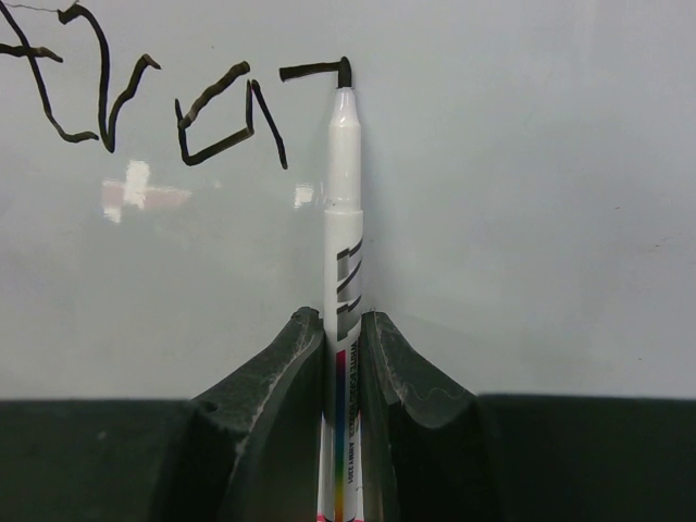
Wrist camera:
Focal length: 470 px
pixel (x=42, y=258) vs pixel (x=134, y=82) closest - Pixel (x=134, y=82)
the started stroke at (x=103, y=100) range from camera - 13.1 cm
the white marker at (x=342, y=196) observed depth - 11.8 cm
